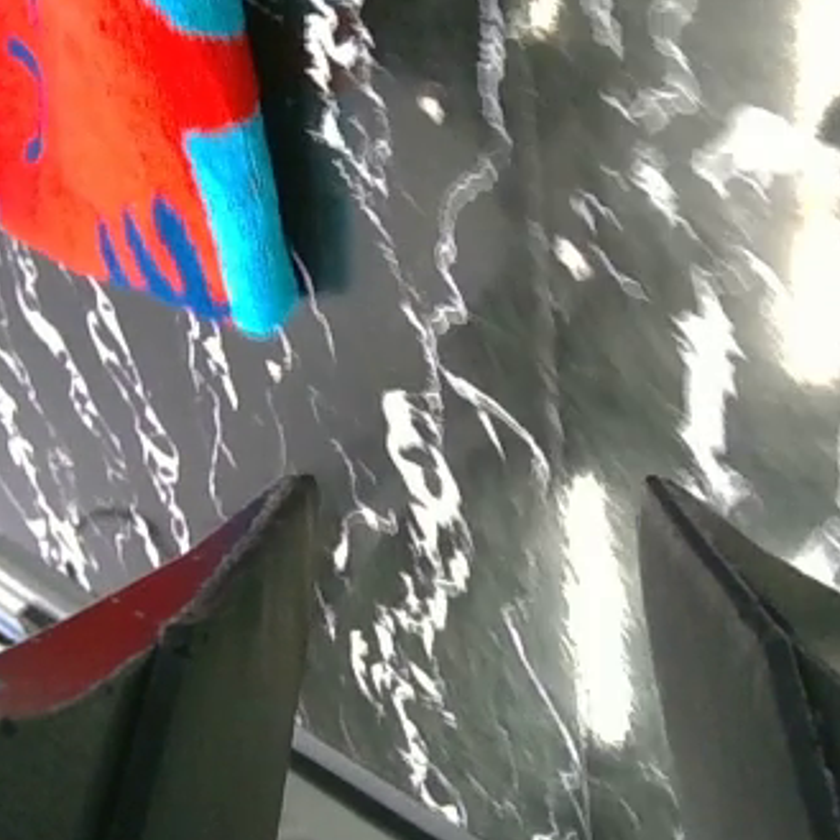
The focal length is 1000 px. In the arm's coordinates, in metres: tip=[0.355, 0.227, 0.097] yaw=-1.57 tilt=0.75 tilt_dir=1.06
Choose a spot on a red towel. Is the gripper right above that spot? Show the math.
Red towel: at (65, 85)
Where the gripper would land: (737, 292)
Offset right in the image: about -0.181 m
Offset up in the image: about 0.022 m
Image right, in the arm's axes = (cos(yaw), sin(yaw)) = (cos(-1.57), sin(-1.57)) = (0.001, -1.000)
Image up, in the arm's axes = (-sin(yaw), cos(yaw)) = (1.000, 0.001)
Move = offset right * image right + offset up * image up = -0.181 * (0.001, -1.000) + 0.022 * (1.000, 0.001) = (0.022, 0.181) m
Target = tip + move = (0.355, 0.227) + (0.022, 0.181) = (0.377, 0.408) m
Length of the move = sqrt(0.022^2 + 0.181^2) = 0.182 m
Lined up (within 0.02 m)? 0.182 >= 0.02, so no
